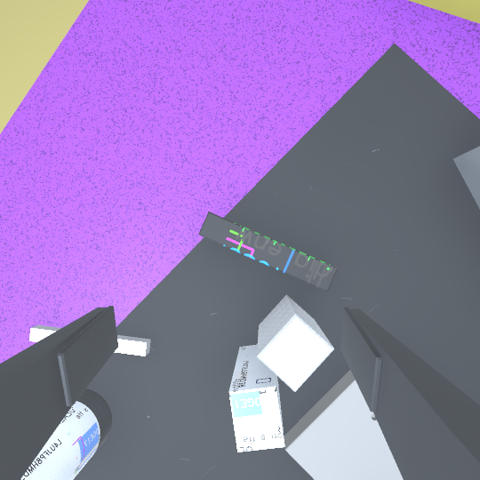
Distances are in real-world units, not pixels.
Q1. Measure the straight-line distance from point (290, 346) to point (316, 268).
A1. ~0.052 meters

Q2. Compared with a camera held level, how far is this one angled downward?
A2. ~85 deg

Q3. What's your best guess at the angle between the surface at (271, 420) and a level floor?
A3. ~0 deg

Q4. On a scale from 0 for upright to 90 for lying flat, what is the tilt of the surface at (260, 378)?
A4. ~0 deg

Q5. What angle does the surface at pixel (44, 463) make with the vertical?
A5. ~0 deg

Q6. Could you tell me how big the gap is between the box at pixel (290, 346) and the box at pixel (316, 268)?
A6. ~0.014 meters

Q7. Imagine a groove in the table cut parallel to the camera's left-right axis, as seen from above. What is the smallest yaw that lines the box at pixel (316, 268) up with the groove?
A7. ~24 deg

